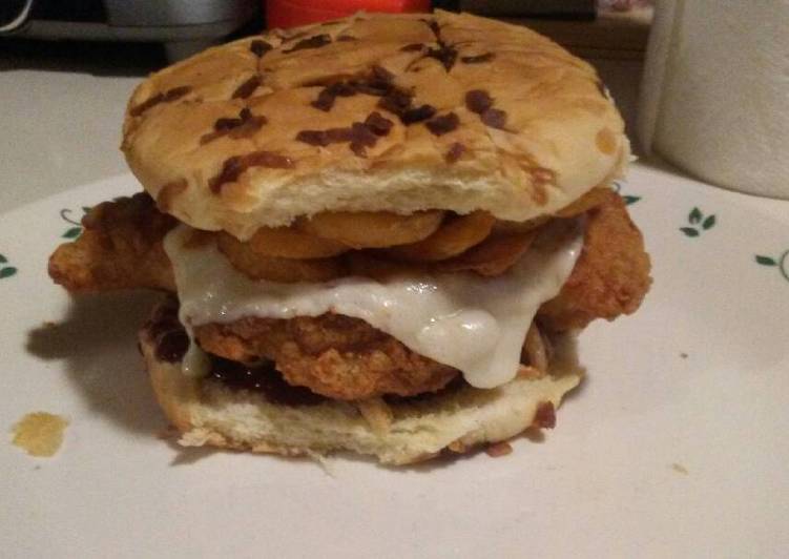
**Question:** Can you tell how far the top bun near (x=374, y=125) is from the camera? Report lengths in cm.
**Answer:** Around 30.2cm.

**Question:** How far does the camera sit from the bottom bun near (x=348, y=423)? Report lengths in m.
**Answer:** Looks like 0.325m.

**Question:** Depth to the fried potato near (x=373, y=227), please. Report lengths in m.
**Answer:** Roughly 0.302m from the viewpoint.

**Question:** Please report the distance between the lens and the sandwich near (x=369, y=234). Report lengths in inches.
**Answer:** Somewhere near 11.9in.

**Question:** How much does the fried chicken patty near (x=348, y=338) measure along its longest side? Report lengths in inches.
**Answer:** It measures roughly 5.6in.

